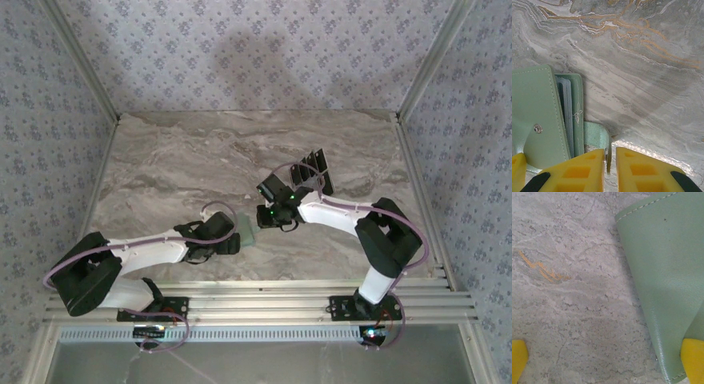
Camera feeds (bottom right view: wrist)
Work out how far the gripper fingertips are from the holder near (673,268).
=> 2.4 inches, roughly.
